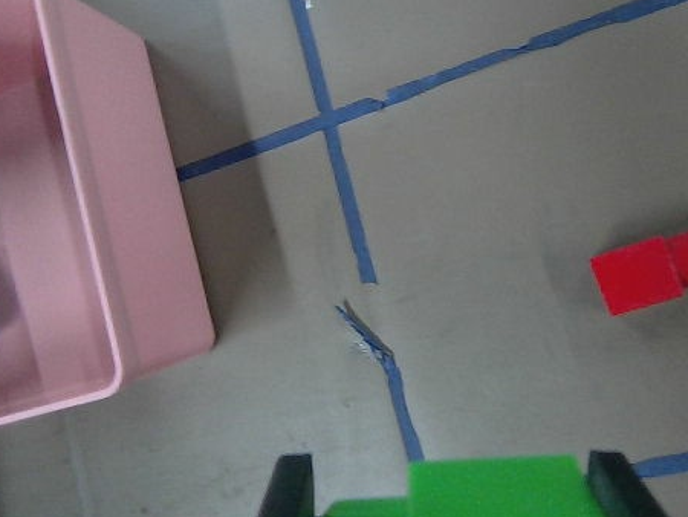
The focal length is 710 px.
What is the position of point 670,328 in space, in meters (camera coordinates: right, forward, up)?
(0.171, 0.363, -0.037)

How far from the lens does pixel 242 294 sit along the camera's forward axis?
46.3 centimetres

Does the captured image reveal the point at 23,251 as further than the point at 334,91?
Yes

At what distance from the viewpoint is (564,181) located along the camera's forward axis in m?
0.382

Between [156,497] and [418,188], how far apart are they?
275 millimetres

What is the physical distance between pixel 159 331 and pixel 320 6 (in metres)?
0.217

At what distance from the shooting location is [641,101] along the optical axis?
1.196 ft

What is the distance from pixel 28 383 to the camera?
53.6cm

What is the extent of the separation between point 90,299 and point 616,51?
1.235ft

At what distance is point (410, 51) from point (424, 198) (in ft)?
0.287

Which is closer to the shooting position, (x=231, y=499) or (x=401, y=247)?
(x=401, y=247)

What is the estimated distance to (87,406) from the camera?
0.515m

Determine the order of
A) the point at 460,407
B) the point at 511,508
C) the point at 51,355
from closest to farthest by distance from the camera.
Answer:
1. the point at 511,508
2. the point at 460,407
3. the point at 51,355

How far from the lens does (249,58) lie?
45.6cm

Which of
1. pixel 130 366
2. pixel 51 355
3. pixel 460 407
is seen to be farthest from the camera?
pixel 51 355

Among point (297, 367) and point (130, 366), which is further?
point (297, 367)

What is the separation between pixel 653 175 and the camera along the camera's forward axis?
1.192ft

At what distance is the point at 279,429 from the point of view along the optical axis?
1.494 ft

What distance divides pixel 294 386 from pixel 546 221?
0.611 ft

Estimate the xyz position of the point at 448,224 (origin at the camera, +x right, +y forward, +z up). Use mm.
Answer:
(61, 408, 20)

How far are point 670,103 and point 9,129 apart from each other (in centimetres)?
44.7

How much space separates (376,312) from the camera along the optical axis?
1.402 feet

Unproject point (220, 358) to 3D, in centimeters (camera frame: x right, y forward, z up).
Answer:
(-7.9, 47.0, -6.5)
